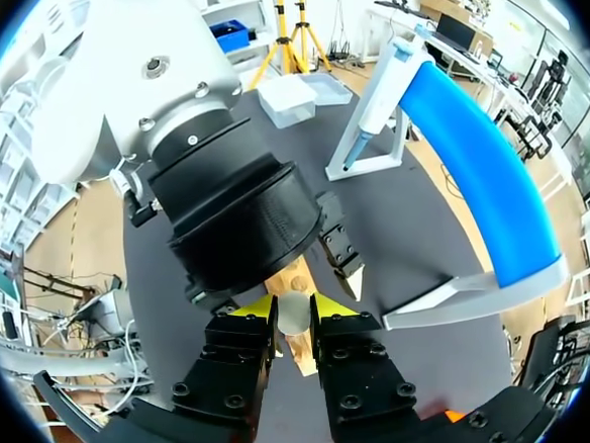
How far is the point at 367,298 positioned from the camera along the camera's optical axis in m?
0.31

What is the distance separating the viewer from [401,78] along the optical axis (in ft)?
0.52

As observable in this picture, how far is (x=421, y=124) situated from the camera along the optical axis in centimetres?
17.6

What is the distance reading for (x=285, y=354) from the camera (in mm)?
285

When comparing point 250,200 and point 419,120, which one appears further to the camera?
point 419,120

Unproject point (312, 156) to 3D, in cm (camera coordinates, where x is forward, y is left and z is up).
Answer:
(42.3, -3.6, 13.4)

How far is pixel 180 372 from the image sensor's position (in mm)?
270

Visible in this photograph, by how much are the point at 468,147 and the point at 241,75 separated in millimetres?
1879

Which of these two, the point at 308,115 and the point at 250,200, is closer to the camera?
the point at 250,200

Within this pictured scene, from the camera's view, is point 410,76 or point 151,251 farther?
point 151,251

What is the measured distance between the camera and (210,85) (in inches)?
3.55

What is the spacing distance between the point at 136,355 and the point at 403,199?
4.630ft

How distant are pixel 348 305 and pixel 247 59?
6.991 ft

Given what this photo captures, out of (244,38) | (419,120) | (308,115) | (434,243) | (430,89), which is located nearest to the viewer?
(430,89)

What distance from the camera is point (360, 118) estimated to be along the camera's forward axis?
250 mm

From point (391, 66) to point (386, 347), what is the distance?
0.38 metres

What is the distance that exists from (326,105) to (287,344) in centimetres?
53.1

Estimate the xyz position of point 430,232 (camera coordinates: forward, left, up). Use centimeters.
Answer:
(34.2, -25.5, -2.1)

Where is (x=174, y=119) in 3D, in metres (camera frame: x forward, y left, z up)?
(0.093, 0.066, 0.055)

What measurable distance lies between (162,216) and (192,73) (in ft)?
1.28

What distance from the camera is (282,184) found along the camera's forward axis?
0.07 meters

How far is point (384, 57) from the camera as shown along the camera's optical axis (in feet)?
0.54

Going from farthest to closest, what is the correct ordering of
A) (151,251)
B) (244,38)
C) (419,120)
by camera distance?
1. (244,38)
2. (151,251)
3. (419,120)
